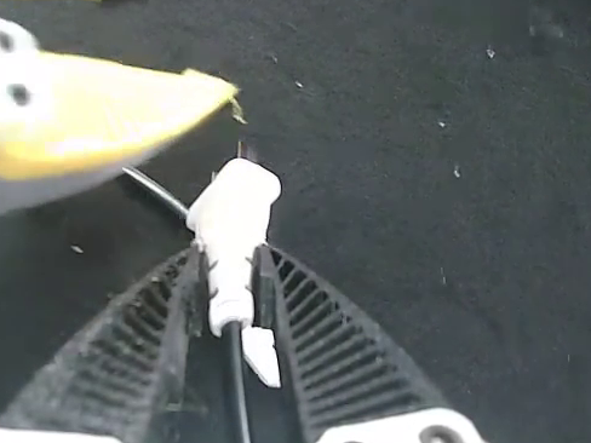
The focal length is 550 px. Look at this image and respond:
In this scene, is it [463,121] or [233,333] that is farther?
[463,121]

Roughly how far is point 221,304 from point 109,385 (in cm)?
3.6

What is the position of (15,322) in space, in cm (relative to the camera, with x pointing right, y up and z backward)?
(-9.4, -3.4, -18.3)

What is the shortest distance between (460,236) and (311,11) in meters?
0.11

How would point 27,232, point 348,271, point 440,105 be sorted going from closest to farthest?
1. point 27,232
2. point 348,271
3. point 440,105

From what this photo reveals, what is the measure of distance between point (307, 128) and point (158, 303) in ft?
0.42

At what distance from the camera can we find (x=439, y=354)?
21.1cm

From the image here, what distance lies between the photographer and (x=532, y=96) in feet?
0.80

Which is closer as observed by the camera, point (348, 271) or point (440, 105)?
point (348, 271)

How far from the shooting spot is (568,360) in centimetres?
22.2

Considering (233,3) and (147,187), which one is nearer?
(147,187)

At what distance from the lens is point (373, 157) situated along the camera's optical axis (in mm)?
222

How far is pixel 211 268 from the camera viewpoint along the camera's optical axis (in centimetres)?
12.7

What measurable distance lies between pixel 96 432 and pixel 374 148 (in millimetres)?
168

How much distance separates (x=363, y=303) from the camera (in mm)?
209

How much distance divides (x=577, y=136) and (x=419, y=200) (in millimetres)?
82

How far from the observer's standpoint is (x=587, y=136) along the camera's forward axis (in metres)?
0.25

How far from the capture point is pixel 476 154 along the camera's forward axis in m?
0.23

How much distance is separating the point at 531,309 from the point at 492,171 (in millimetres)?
57

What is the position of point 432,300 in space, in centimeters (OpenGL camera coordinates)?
(5.2, -3.0, -21.5)

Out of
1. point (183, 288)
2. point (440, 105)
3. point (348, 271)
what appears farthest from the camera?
point (440, 105)

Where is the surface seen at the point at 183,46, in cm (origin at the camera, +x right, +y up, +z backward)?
(-4.4, 7.0, -21.4)

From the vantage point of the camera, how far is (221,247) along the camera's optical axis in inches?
5.09
